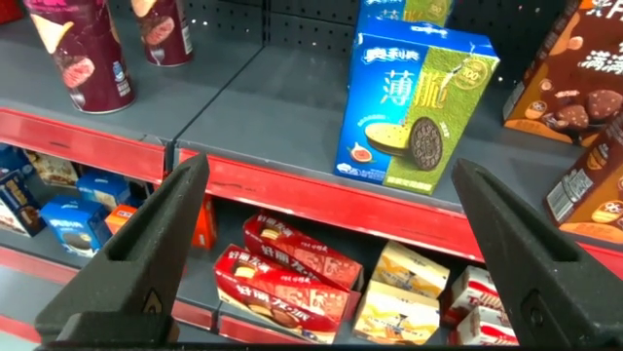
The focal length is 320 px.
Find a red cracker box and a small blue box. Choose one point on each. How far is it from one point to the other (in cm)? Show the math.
Red cracker box: pixel (286, 297), depth ≈ 50.6 cm
Small blue box: pixel (74, 215), depth ≈ 59.9 cm
Offset in the image plane ≈ 42.8 cm
Depth offset = 59.9 - 50.6 = 9.3 cm
Total distance = √(offset in the image plane² + depth offset²) = √(42.8² + 9.3²) = 43.8 cm
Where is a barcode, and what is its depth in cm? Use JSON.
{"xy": [559, 201], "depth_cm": 25.8}
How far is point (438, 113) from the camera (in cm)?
22.7
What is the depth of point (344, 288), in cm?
51.6
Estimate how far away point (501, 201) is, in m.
0.097
